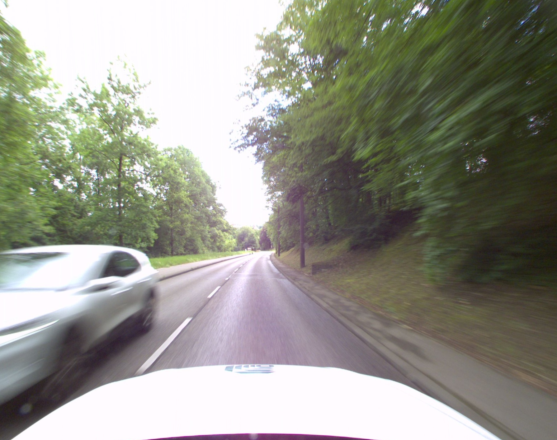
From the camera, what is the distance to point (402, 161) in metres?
5.12

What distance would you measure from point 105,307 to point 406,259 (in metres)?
9.29

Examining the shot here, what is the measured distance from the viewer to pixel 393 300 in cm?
738

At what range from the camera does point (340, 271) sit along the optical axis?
14.0m

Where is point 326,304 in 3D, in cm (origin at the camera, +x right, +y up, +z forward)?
(120, -219, 793)

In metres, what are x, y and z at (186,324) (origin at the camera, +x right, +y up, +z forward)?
(-1.95, -2.16, 5.98)

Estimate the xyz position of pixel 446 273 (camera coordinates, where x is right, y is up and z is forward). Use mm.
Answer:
(3896, -1280, 7519)

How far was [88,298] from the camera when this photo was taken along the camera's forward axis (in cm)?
360

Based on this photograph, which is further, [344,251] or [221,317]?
[344,251]

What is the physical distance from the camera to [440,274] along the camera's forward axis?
25.1 ft

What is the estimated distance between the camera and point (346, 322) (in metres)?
6.09

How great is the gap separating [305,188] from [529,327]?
1131 centimetres

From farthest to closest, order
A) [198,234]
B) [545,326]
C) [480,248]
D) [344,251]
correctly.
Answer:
[198,234] → [344,251] → [480,248] → [545,326]

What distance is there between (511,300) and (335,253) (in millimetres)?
13756

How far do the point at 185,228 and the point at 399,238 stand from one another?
35.8 metres

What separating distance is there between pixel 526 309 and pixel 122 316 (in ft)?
20.0

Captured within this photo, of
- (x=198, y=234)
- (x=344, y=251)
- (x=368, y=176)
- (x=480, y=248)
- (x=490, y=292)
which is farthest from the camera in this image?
(x=198, y=234)

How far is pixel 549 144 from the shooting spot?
4531mm

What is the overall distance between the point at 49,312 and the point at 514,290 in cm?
715

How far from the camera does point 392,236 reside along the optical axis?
14191mm

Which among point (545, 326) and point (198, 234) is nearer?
point (545, 326)

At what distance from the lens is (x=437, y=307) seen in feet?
20.1

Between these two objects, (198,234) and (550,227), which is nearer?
(550,227)
